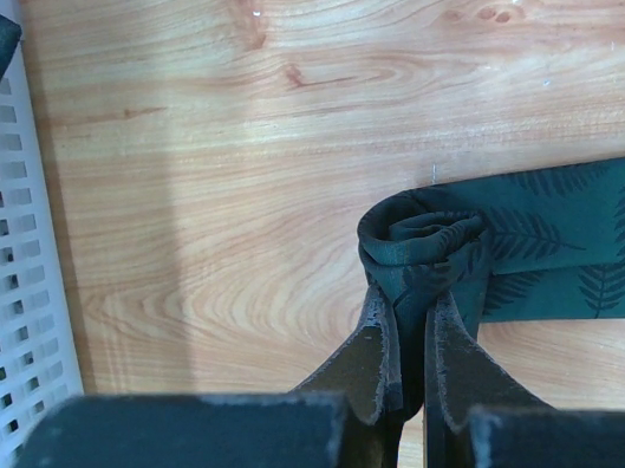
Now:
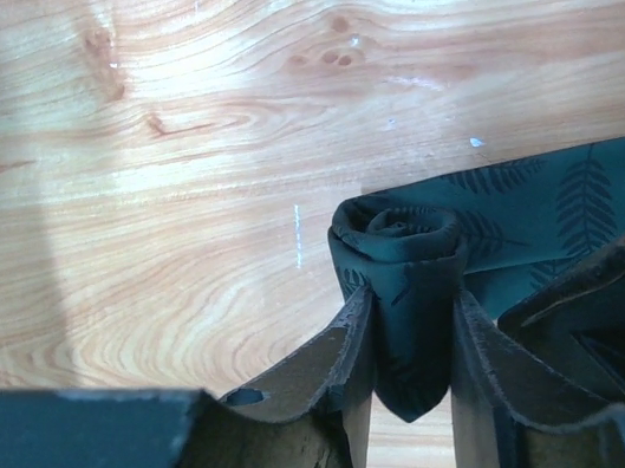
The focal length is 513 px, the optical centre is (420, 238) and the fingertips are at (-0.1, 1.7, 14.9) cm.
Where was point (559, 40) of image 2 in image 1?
out of view
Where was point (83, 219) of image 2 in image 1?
[208, 168]
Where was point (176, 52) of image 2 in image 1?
[324, 2]
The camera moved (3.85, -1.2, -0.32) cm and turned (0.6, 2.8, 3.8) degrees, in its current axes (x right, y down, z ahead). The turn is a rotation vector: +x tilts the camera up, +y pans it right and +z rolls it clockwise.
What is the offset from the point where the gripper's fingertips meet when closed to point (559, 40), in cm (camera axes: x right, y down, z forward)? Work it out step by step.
In image 1: out of view, so can't triangulate
Depth ≈ 15.5 cm
Right of the camera = (x - centre x) * depth / focal length = (559 - 420) * 15.5 / 513 = 4.2 cm
Down from the camera = (y - centre y) * depth / focal length = (40 - 238) * 15.5 / 513 = -6.0 cm
Offset = (right, down, depth) - fingertips = (4.2, -6.0, 15.5) - (-0.1, 1.7, 14.9) = (4.3, -7.7, 0.6) cm
Would the fingertips close on that exact spot? no
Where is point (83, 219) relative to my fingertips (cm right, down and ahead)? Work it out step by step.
In image 1: (208, 168)
Lens distortion: small
With the camera's turn undone = (208, 168) rotated by (-0.6, -2.8, -3.8) degrees = (174, 187)
Shift in x = 174 - 83 = 91 px
Pixels from centre = 174 - 420 = -246 px
Depth = (focal length * move right - pixels from centre * move ahead) / shift = (513 * 3.85 - (-246) * (-0.32)) / 91 = (1975.05 - 78.72) / 91 = 1896.33 / 91 = 20.8 cm
Right of the camera ≈ -13.8 cm
Down from the camera ≈ -0.8 cm
Offset = (right, down, depth) - fingertips = (-13.8, -0.8, 20.8) - (-0.1, 1.7, 14.9) = (-13.7, -2.5, 5.9) cm
Would the fingertips close on that exact spot? no
